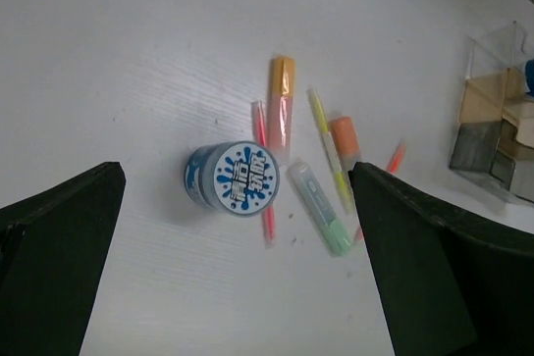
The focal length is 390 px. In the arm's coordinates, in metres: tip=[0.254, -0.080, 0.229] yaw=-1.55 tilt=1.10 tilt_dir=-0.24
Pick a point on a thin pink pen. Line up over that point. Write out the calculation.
Thin pink pen: at (256, 107)
Where the gripper would land: (135, 178)
Error right in the picture ≈ 0.120 m
Error up in the picture ≈ 0.075 m
Picture right, in the arm's axes = (cos(yaw), sin(yaw)) = (cos(-1.55), sin(-1.55)) = (0.021, -1.000)
Picture up, in the arm's axes = (-sin(yaw), cos(yaw)) = (1.000, 0.021)
Move = error right × picture right + error up × picture up = 0.120 × (0.021, -1.000) + 0.075 × (1.000, 0.021) = (0.078, -0.118) m
New position = tip + move = (0.254, -0.080) + (0.078, -0.118) = (0.332, -0.198) m
Distance to move = √(0.078² + (-0.118)²) = 0.141 m
Already lined up (within 0.02 m)? 0.141 ≥ 0.02, so no
